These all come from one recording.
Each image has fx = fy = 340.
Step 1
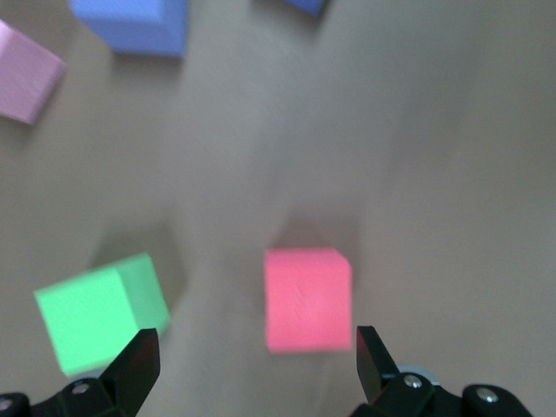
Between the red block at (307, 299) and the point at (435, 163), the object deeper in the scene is the point at (435, 163).
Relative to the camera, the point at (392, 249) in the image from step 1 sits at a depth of 296 mm.
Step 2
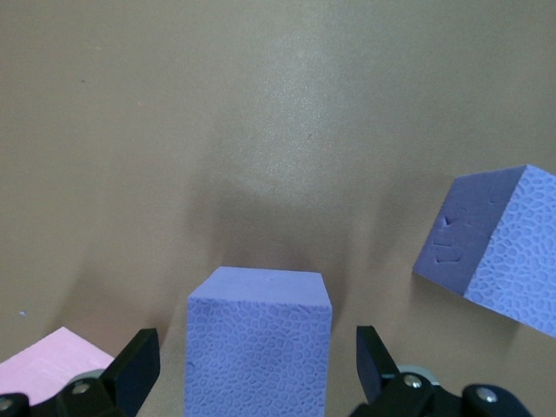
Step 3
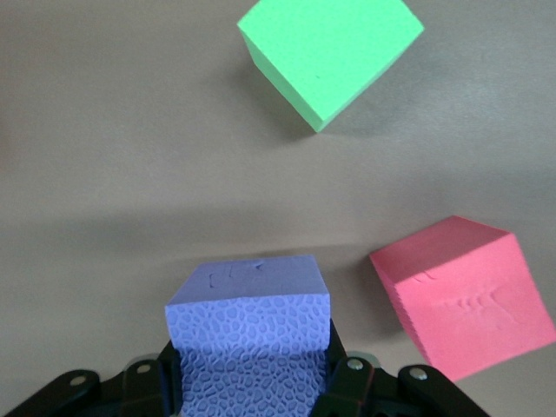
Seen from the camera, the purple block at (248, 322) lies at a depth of 120 mm.
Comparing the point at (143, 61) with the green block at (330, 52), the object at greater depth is the point at (143, 61).
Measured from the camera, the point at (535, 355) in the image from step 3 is 226 mm away.
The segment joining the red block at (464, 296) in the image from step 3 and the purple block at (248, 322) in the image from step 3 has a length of 111 mm.
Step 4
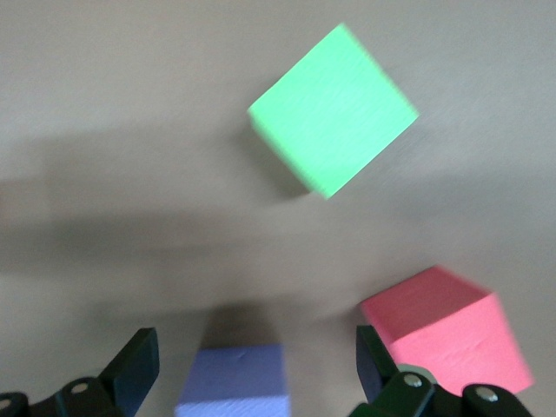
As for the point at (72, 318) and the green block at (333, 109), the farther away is the point at (72, 318).
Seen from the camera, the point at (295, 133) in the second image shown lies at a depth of 193 mm.
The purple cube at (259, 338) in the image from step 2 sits 139 mm from the camera.
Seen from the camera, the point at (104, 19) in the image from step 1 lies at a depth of 229 mm.
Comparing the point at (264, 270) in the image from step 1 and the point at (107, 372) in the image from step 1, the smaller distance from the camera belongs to the point at (107, 372) in the image from step 1.
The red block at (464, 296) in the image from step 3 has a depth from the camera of 163 mm.
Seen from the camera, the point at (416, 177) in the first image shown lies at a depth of 294 mm.
